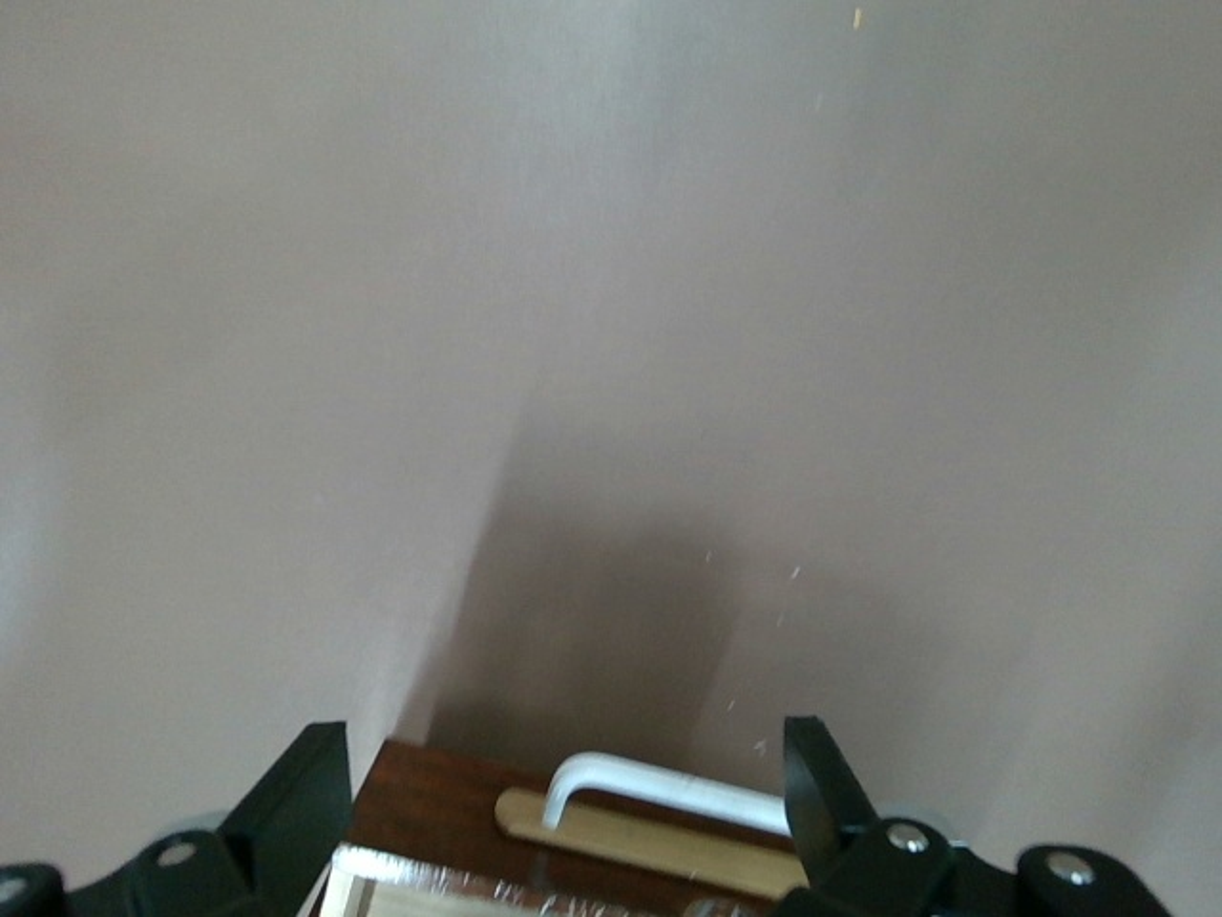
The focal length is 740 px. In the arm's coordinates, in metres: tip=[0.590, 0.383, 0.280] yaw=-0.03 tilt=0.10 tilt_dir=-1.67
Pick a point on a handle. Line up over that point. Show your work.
Handle: pixel (667, 789)
Going straight down, the gripper lands at: (595, 462)
Offset right in the picture ≈ 0.032 m
Offset up in the picture ≈ -0.110 m
Picture right, in the arm's axes = (cos(yaw), sin(yaw)) = (cos(-0.03), sin(-0.03)) = (1.000, -0.030)
Picture up, in the arm's axes = (-sin(yaw), cos(yaw)) = (0.030, 1.000)
Move = offset right · picture right + offset up · picture up = 0.032 · (1.000, -0.030) + (-0.110) · (0.030, 1.000) = (0.029, -0.111) m
Target = tip + move = (0.590, 0.383) + (0.029, -0.111) = (0.619, 0.272) m
Distance to move = √(0.029² + (-0.111)²) = 0.115 m
Lined up before moving (within 0.02 m)? 0.115 ≥ 0.02, so no
